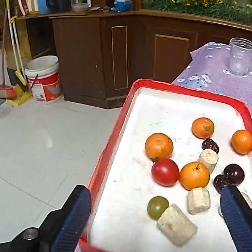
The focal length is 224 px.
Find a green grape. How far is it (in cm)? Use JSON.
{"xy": [157, 208], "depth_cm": 22.0}
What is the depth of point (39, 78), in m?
1.593
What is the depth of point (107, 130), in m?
1.536
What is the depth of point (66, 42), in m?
1.429
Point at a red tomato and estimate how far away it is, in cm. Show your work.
Position in the image: (165, 171)
Edge pixels: (160, 159), (169, 187)
Size in the image = sqrt((169 - 160)**2 + (187 - 159)**2) = 29 px
Real size ~ 3.4 cm
Distance = focal length * real size / size in the image = 224 * 3.4 / 29 = 26.3 cm
